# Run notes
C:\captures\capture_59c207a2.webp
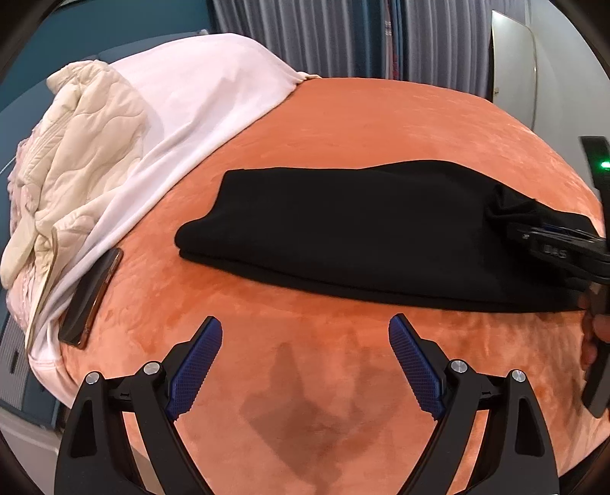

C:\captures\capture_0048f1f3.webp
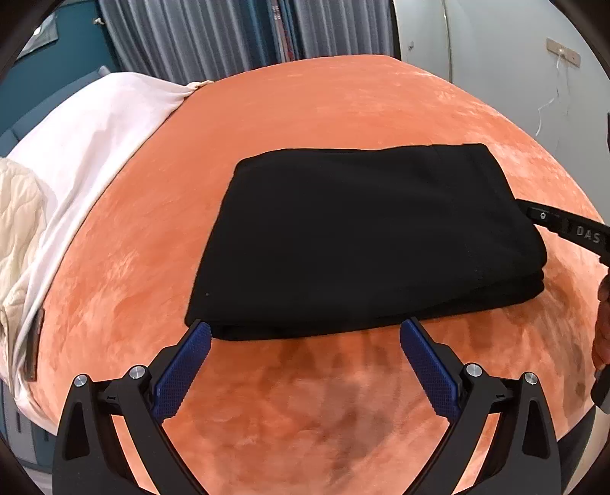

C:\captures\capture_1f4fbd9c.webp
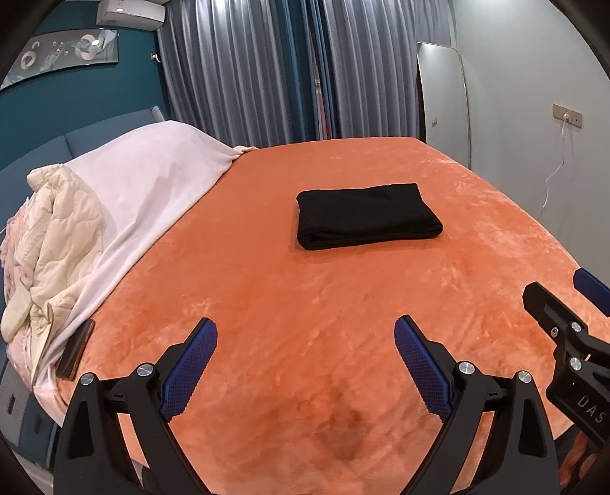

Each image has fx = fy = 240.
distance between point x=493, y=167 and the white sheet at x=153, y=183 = 2.283 meters
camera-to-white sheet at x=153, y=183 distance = 0.614 meters
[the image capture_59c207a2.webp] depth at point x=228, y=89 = 0.480 meters
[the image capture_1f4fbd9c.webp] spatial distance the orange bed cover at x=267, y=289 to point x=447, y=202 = 0.519 meters
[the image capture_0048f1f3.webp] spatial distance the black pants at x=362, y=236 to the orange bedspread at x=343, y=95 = 0.464 meters
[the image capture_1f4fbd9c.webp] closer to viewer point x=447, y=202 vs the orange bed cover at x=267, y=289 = the orange bed cover at x=267, y=289
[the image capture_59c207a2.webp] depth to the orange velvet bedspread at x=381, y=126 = 0.426 meters
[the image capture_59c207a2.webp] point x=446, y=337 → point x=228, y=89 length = 0.662 meters
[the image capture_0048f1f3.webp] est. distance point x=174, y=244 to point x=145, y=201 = 0.155 meters
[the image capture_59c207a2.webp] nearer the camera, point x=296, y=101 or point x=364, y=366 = point x=364, y=366
